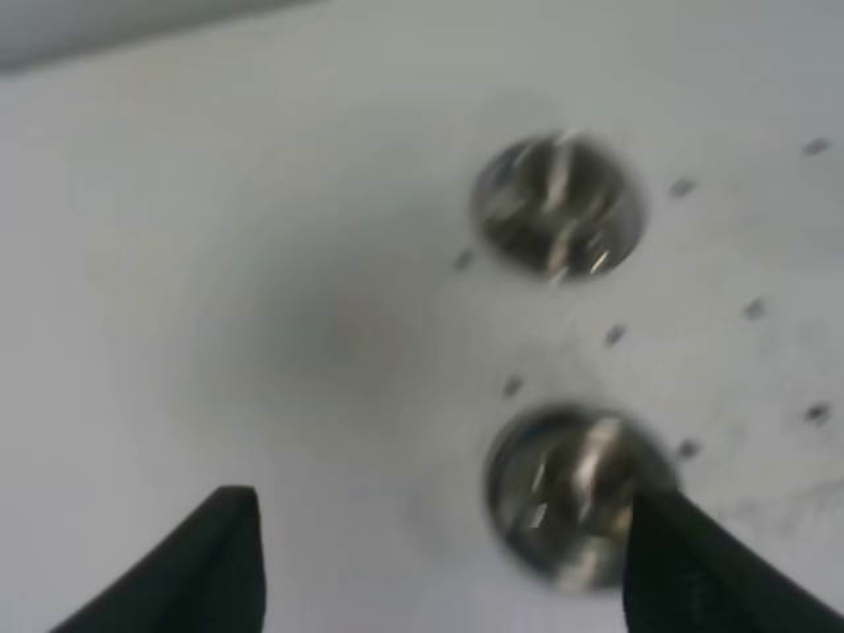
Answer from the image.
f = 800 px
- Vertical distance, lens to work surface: 0.409 meters.
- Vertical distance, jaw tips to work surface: 0.283 meters.
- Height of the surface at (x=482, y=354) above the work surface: 0.000 meters.
